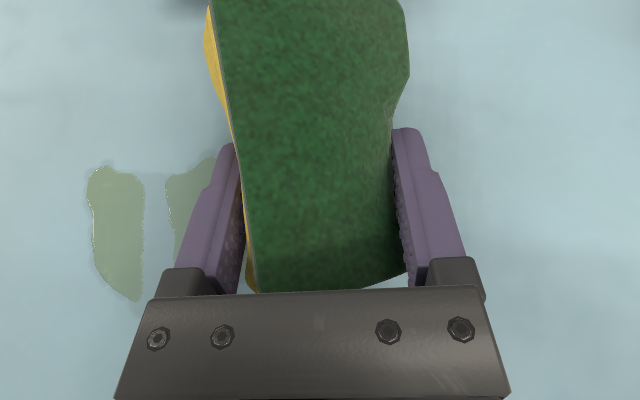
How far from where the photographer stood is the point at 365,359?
61 mm

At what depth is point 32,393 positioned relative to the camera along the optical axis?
0.17m

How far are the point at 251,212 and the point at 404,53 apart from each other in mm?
76

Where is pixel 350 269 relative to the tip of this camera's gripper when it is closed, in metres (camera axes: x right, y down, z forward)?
(0.009, 0.038, -0.029)

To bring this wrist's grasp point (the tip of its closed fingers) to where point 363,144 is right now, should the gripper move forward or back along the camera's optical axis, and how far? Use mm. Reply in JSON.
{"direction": "back", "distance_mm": 21}

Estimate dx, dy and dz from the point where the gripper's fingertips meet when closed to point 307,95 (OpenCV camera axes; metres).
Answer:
(-0.004, -0.013, -0.029)

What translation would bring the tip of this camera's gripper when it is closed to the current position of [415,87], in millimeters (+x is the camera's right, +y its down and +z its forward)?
(44, -34, 31)

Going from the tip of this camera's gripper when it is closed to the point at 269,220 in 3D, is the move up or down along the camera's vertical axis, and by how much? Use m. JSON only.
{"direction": "down", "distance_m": 0.023}

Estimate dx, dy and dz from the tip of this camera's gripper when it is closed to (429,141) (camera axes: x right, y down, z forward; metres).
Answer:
(0.050, -0.009, 0.029)

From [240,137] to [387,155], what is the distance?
49mm

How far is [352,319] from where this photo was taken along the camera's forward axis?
66 mm

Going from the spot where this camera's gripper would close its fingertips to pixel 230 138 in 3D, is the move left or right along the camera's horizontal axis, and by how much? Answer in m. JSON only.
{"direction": "left", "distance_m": 0.043}

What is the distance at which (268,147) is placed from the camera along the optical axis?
3.72 inches

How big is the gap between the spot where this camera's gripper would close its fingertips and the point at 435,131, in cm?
6.1

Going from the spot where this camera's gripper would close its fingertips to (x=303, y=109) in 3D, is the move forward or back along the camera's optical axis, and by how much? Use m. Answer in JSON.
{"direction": "back", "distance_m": 0.030}

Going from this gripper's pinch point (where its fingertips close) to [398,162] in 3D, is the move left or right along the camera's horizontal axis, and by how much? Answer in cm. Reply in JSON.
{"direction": "right", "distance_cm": 2.4}

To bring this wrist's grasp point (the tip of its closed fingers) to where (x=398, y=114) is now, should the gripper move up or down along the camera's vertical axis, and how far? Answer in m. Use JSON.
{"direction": "up", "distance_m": 0.022}

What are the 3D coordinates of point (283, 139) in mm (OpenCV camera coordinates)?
(-10, -17, 96)

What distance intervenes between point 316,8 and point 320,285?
82 millimetres

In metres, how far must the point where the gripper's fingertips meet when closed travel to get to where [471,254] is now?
0.08
